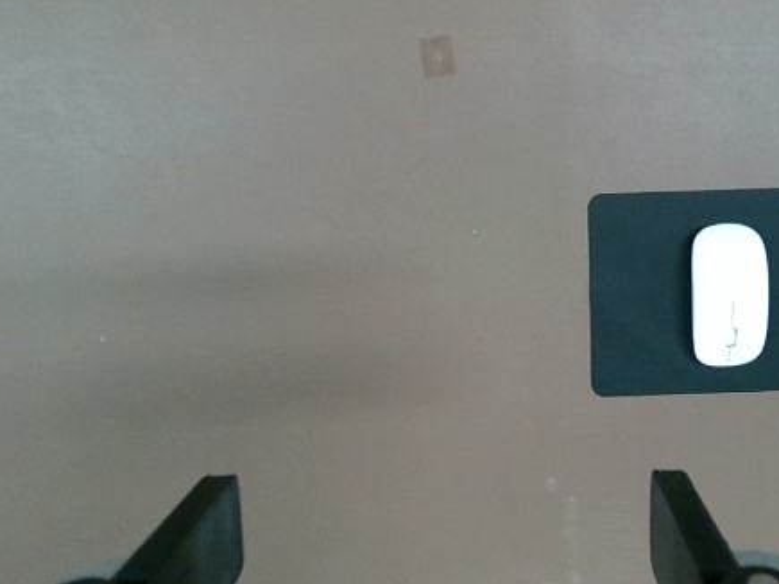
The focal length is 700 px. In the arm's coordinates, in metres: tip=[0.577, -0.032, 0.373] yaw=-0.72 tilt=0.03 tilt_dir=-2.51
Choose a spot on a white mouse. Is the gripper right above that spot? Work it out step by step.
White mouse: pixel (727, 260)
Where the gripper would land: (483, 247)
Gap right in the picture ≈ 0.188 m
Gap up in the picture ≈ -0.012 m
Picture right, in the arm's axes = (cos(yaw), sin(yaw)) = (cos(-0.72), sin(-0.72)) = (0.752, -0.659)
Picture up, in the arm's axes = (-sin(yaw), cos(yaw)) = (0.659, 0.752)
Move = gap right * picture right + gap up * picture up = 0.188 * (0.752, -0.659) + (-0.012) * (0.659, 0.752) = (0.133, -0.133) m
Goal = tip + move = (0.577, -0.032) + (0.133, -0.133) = (0.710, -0.165) m
Distance to move = sqrt(0.133^2 + (-0.133)^2) = 0.188 m
Lined up (within 0.02 m)? 0.188 >= 0.02, so no
